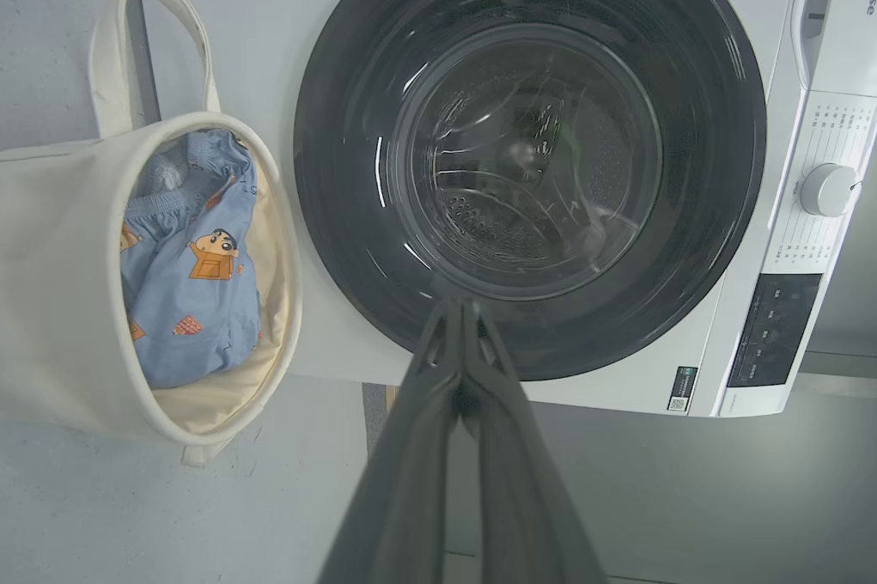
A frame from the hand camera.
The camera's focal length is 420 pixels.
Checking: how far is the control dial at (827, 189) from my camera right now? About 45.6 cm
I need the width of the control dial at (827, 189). About 6.0 cm
